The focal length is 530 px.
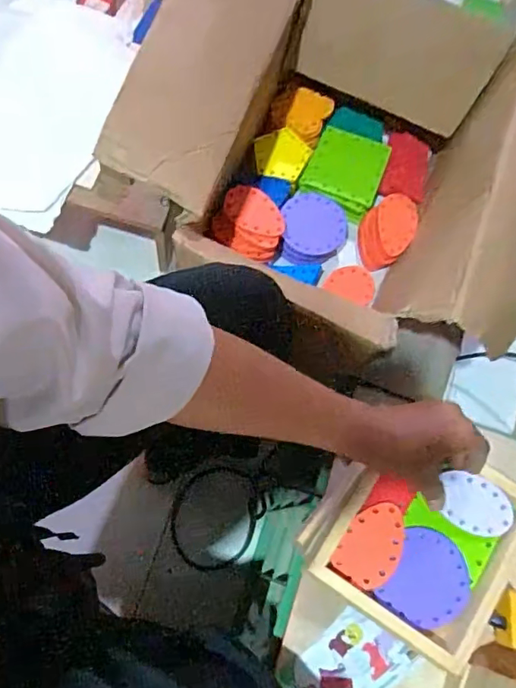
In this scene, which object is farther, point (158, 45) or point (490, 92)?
point (490, 92)

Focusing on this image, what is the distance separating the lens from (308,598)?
538mm

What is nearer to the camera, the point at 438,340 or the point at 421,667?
the point at 421,667

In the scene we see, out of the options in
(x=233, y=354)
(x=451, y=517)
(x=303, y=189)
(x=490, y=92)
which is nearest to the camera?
(x=233, y=354)

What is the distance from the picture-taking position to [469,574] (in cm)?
49.9

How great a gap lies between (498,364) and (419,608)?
0.613 metres

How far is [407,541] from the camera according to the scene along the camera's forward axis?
50.4cm

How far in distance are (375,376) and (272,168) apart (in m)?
0.318

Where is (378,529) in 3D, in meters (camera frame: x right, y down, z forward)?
(0.111, 0.177, 0.496)

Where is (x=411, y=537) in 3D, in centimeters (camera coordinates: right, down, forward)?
(14.3, 18.7, 50.5)

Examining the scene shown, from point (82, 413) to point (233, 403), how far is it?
4.50 inches

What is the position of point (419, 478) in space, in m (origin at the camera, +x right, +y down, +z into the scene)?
(0.156, 0.137, 0.533)

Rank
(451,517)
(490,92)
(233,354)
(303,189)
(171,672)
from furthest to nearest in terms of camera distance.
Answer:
(303,189)
(490,92)
(451,517)
(171,672)
(233,354)

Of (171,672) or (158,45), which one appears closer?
(171,672)

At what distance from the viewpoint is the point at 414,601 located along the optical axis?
1.595ft

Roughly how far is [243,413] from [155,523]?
547mm

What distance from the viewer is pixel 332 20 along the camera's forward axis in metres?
0.726

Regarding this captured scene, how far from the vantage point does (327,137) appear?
0.792 m

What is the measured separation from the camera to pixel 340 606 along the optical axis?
0.541 m

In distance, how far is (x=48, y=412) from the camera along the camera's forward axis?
11.57 inches

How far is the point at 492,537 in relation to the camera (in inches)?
20.37

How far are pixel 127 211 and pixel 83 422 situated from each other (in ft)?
2.011

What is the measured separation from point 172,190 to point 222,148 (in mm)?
68
